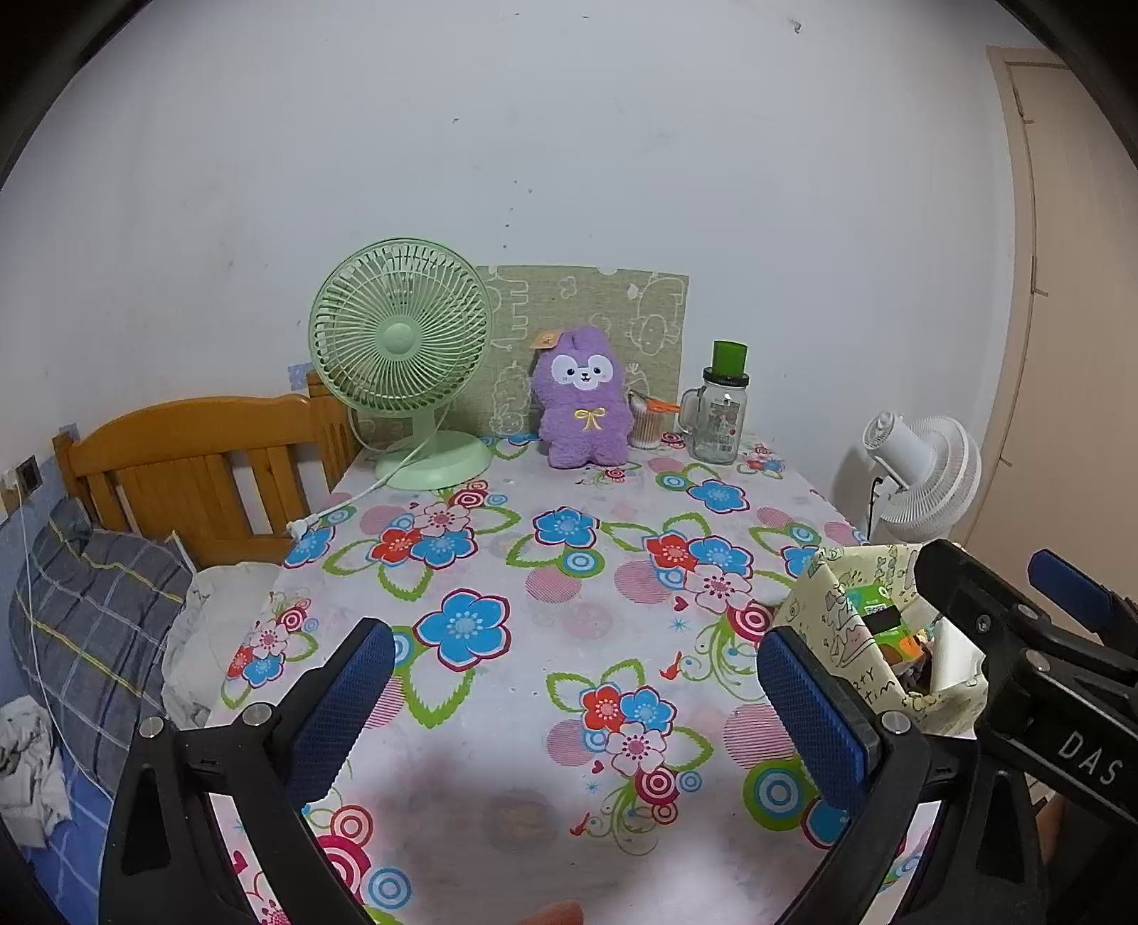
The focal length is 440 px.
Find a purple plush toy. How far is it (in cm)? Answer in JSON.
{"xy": [578, 377], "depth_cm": 60.8}
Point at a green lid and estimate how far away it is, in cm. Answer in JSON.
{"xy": [729, 358], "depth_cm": 58.6}
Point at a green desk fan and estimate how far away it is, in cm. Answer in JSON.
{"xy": [400, 319], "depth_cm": 41.2}
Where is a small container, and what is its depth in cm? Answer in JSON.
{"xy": [713, 409], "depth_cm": 62.2}
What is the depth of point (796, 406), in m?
0.786
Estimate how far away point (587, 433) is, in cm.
60.4
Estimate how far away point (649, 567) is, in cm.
43.1
